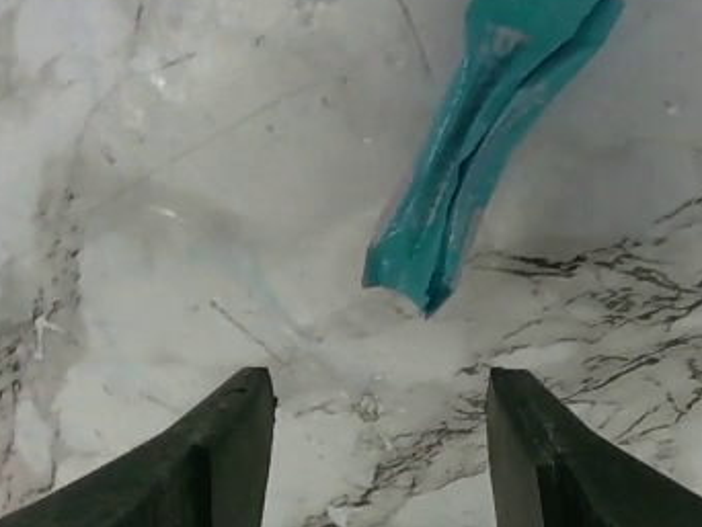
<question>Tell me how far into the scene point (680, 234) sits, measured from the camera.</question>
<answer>about 5.9 inches</answer>
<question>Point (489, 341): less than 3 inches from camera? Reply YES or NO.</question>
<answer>NO</answer>
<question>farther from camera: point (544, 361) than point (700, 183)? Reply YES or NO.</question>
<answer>YES</answer>
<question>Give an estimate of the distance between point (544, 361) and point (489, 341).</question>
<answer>about 0.5 inches</answer>
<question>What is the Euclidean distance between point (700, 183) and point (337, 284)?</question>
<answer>about 3.0 inches</answer>
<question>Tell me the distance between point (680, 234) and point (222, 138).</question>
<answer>about 3.6 inches</answer>
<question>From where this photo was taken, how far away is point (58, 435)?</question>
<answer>about 9.1 inches</answer>
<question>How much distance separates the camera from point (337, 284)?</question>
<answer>about 6.9 inches</answer>
